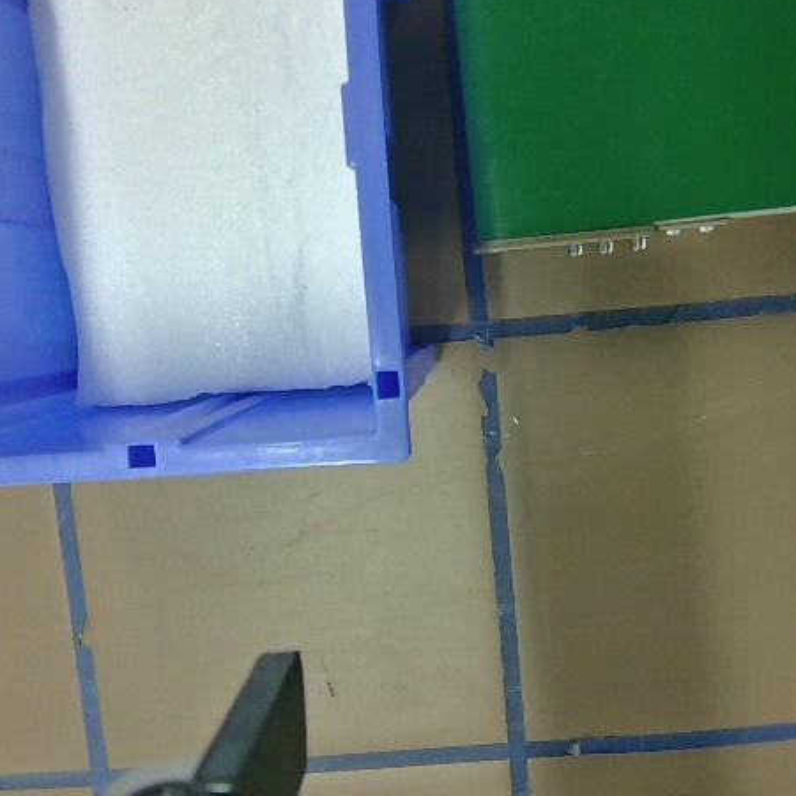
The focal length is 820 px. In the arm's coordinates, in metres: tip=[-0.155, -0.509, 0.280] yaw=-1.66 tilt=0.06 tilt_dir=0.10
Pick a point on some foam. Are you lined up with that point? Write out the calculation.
Foam: at (193, 61)
Going straight down, the gripper lands at: (517, 451)
Gap right in the picture: about -0.154 m
Gap up in the picture: about 0.199 m
Picture right, in the arm's axes = (cos(yaw), sin(yaw)) = (cos(-1.66), sin(-1.66)) = (-0.089, -0.996)
Picture up, in the arm's axes = (-sin(yaw), cos(yaw)) = (0.996, -0.089)
Move = gap right * picture right + gap up * picture up = -0.154 * (-0.089, -0.996) + 0.199 * (0.996, -0.089) = (0.212, 0.136) m
Goal = tip + move = (-0.155, -0.509) + (0.212, 0.136) = (0.057, -0.373) m
Distance to move = sqrt(0.212^2 + 0.136^2) = 0.252 m
Lined up (within 0.02 m)? 0.252 >= 0.02, so no
